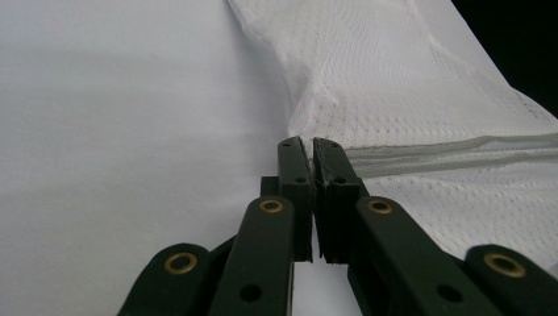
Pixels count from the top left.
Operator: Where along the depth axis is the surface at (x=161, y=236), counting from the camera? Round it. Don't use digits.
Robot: Four inches
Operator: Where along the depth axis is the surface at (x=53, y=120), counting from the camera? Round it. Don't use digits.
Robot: Four inches
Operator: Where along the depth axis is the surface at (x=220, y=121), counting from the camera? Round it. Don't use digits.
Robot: Six inches
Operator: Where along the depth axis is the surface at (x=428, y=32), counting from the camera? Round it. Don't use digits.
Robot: Fourteen inches
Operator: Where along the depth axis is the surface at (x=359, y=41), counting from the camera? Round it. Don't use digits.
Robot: Ten inches
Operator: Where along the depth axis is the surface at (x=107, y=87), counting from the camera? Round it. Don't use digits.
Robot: Five inches
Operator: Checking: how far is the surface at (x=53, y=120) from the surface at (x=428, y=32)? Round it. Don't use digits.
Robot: Sixteen inches
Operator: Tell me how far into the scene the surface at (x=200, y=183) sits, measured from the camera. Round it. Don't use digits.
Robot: Five inches
